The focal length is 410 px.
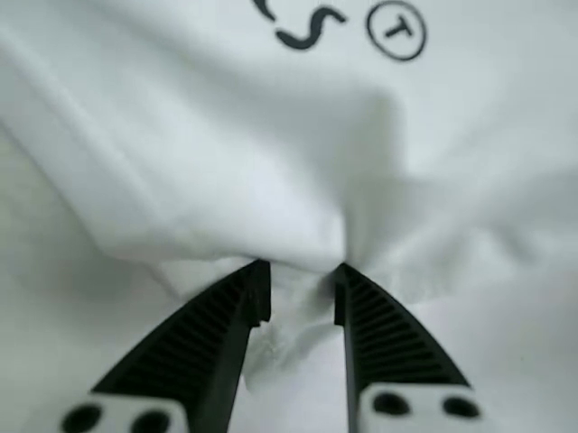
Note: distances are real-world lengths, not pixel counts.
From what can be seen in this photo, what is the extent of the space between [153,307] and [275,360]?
0.044 metres

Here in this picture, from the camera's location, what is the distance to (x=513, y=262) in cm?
12.1

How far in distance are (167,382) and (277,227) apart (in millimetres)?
69

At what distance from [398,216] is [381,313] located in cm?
4.3

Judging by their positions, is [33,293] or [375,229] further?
[375,229]

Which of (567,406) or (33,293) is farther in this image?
(567,406)

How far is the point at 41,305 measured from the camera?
11.7 centimetres

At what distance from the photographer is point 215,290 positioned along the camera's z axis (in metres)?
0.140

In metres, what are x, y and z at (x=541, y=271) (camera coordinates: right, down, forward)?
(0.075, 0.016, 0.122)

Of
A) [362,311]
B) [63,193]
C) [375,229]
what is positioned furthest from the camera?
[375,229]

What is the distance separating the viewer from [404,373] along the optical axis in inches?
4.14

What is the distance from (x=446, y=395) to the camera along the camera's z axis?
0.310 feet

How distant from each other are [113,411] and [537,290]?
0.121 m

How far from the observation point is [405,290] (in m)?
0.165

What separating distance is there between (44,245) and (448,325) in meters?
0.120

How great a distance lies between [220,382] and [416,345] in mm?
55

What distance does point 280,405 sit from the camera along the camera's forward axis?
0.467ft

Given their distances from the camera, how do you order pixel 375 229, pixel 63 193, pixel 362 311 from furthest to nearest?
pixel 375 229, pixel 362 311, pixel 63 193

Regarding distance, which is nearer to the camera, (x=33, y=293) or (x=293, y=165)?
(x=33, y=293)

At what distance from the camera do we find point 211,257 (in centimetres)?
15.7

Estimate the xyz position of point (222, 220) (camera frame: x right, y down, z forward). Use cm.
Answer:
(-2.5, 0.1, 15.1)

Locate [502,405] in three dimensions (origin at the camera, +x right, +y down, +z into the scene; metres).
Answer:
(0.078, 0.069, 0.149)

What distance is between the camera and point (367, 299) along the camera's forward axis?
0.453ft
